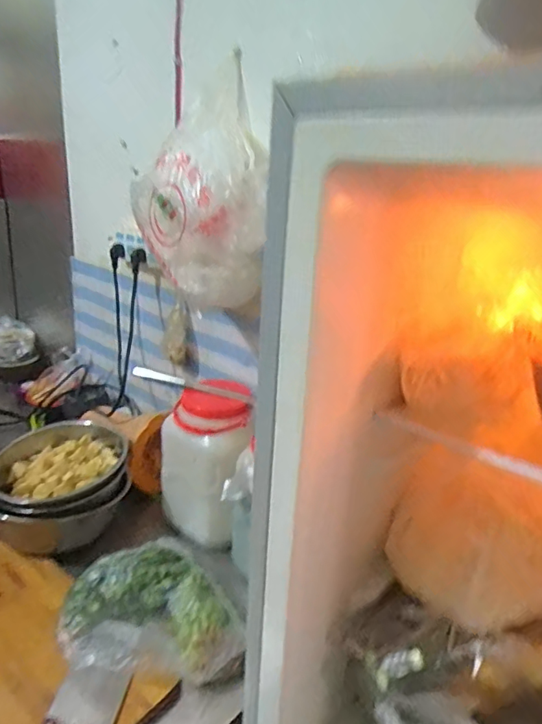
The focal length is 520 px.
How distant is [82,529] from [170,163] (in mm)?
693

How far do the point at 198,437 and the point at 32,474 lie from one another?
0.357 m

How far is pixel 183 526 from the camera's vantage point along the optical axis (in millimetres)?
1079

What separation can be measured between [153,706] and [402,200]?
0.739m

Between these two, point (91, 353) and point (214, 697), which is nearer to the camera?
point (214, 697)

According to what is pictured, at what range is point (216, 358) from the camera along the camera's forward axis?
1.233m

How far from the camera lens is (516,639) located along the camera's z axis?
0.457 metres

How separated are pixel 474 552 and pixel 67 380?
4.534 feet

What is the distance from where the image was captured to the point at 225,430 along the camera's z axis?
97.9 centimetres

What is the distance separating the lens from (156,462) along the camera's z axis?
1217 millimetres

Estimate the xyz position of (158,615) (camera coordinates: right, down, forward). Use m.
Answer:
(-0.175, 0.393, 0.807)

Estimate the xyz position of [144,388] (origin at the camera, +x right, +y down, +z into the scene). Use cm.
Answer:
(-34.1, 7.1, 139.0)

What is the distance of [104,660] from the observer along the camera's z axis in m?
0.752

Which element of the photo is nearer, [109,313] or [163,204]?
[163,204]

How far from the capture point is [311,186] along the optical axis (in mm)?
313

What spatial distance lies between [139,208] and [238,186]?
0.251 meters

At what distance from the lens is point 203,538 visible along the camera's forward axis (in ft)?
3.470

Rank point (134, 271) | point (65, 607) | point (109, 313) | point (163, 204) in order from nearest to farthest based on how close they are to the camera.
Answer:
point (65, 607) → point (163, 204) → point (134, 271) → point (109, 313)

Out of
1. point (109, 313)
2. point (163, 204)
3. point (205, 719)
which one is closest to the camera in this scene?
point (205, 719)

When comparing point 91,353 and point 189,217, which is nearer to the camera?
point 189,217

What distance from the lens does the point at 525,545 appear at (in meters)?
0.466

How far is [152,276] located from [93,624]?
795 mm

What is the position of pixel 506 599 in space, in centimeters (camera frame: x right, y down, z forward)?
(20.8, 21.0, 46.2)
